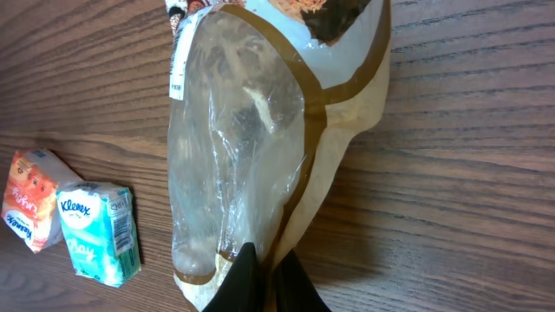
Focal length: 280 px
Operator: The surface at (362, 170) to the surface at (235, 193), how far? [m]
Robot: 0.074 m
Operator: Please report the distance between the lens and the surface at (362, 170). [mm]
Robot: 153 mm
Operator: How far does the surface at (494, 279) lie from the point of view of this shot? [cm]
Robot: 14.3 cm
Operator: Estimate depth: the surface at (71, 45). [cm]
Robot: 20.3 cm
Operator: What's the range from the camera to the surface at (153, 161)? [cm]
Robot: 20.2 cm
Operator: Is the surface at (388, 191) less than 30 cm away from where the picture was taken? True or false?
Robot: True
